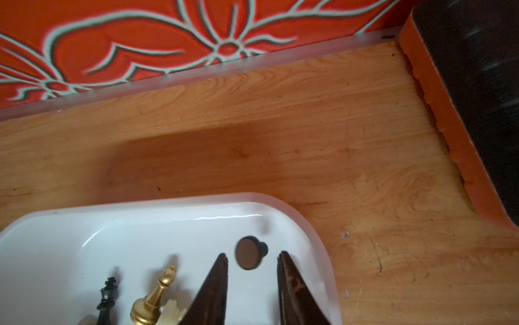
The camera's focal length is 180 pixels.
Prompt: Gripper yanks the black king at (106, 295) sideways, camera view: which way does it go, right or left?
a: right
b: left
Response: a

Prompt: From the camera's view, which side of the gold bishop at (152, 297), right or left, is farther from the gripper?
a: left
b: right
Response: a

